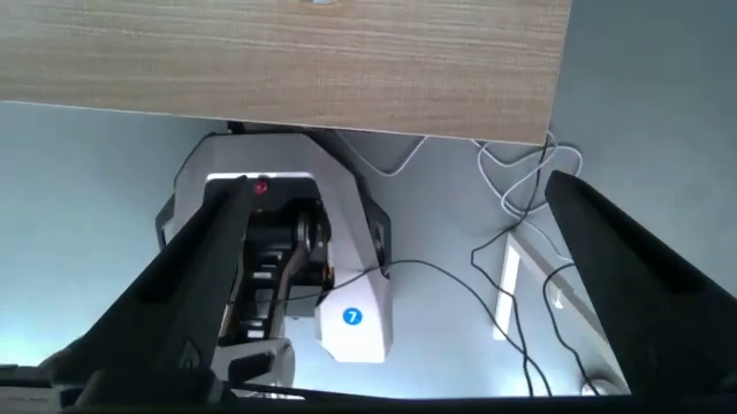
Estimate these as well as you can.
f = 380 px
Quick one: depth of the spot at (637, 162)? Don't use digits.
one hundred three centimetres
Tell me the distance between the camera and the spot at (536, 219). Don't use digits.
one hundred seven centimetres
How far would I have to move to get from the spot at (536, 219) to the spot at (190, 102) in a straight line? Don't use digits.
ninety-eight centimetres
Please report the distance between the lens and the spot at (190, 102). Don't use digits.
thirty-three centimetres
